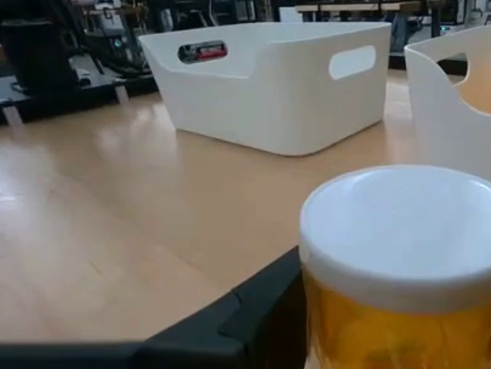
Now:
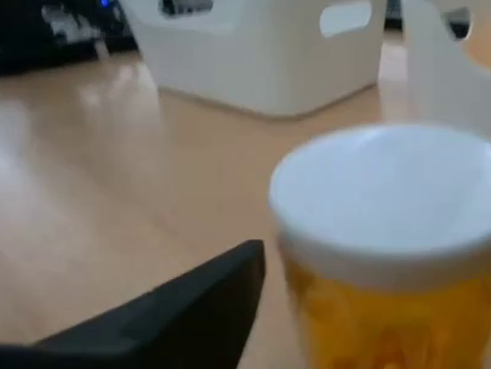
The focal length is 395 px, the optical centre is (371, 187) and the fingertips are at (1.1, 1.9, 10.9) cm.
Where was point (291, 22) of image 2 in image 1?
[302, 69]
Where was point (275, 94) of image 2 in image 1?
[287, 134]
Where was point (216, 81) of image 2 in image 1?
[232, 123]
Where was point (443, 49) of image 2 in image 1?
[442, 94]
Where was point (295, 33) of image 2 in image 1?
[306, 79]
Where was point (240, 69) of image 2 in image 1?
[255, 112]
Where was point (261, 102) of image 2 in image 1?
[274, 142]
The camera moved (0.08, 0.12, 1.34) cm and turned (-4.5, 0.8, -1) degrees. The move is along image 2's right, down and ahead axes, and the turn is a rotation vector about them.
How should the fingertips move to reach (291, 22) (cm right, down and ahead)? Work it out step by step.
Same point in image 1: (302, 69)
Lens distortion: small
Corrected for the turn = (302, 69) rotated by (4.5, -0.8, 1) degrees = (297, 33)
Parallax in y = 33 - 22 = 11 px
Pixels from centre = 33 - 187 = -154 px
Depth = (focal length · move down - pixels from centre · move ahead) / parallax = (395 · 0.12 - (-154) · 1.34) / 11 = (47.4 - (-206.36)) / 11 = 253.76 / 11 = 23.1 cm
Right of the camera = (x - centre x) · depth / focal length = (291 - 371) · 23.1 / 395 = -4.7 cm
Down from the camera = (y - centre y) · depth / focal length = (22 - 187) · 23.1 / 395 = -9.6 cm
From the fingertips = (right, down, depth) - fingertips = (-4.7, -9.6, 23.1) - (1.1, 1.9, 10.9) = (-5.8, -11.5, 12.2) cm
Between the fingers? no
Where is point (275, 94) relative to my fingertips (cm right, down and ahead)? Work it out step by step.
Same point in image 1: (287, 134)
Lens distortion: small
Corrected for the turn = (287, 134) rotated by (4.5, -0.8, 1) degrees = (281, 100)
Parallax in x = 281 - 275 = 6 px, too small to triangulate
Depth by eye ≈ 26.5 cm
Right of the camera = (x - centre x) · depth / focal length = (275 - 371) · 26.5 / 395 = -6.4 cm
Down from the camera = (y - centre y) · depth / focal length = (94 - 187) · 26.5 / 395 = -6.2 cm
From the fingertips = (right, down, depth) - fingertips = (-6.4, -6.2, 26.5) - (1.1, 1.9, 10.9) = (-7.5, -8.1, 15.6) cm
Between the fingers? no
